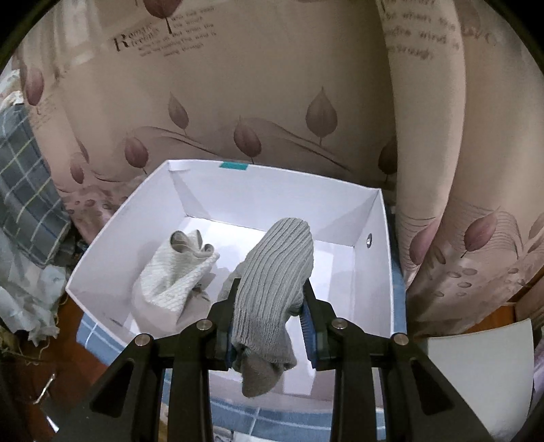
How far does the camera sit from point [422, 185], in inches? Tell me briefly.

The picture puts point [422, 185] at a depth of 6.9 in.

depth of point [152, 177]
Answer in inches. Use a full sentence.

As far as I can tell, point [152, 177] is 9.6 in from the camera.

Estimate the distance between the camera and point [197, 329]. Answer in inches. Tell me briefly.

The camera is separated from point [197, 329] by 2.9 in.

